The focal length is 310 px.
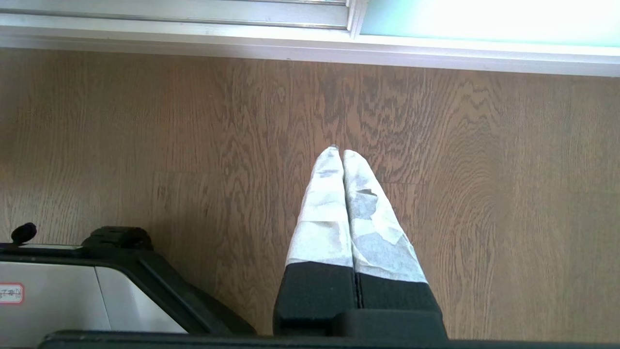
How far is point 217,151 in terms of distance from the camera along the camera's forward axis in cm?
57.9

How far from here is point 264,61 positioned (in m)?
0.579

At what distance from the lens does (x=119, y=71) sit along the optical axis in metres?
0.582

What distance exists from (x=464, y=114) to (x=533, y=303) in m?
0.371

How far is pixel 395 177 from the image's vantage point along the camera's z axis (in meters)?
0.573

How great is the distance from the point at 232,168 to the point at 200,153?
0.215ft

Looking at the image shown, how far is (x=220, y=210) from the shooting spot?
578 millimetres

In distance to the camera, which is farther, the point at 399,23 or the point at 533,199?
the point at 533,199

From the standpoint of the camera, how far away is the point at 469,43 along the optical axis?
0.512 m

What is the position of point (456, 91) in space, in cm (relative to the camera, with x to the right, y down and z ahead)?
(26.3, -15.3, 57.2)

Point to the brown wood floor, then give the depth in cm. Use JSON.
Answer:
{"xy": [484, 193], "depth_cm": 57.1}

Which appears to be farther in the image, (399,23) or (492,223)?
(492,223)

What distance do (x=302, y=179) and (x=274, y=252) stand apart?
0.144 meters

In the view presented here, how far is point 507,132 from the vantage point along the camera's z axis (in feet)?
1.872

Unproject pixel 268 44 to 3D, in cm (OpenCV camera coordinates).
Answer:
(-7.7, -22.7, 54.4)

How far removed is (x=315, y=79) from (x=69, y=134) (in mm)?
474

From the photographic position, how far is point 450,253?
572mm
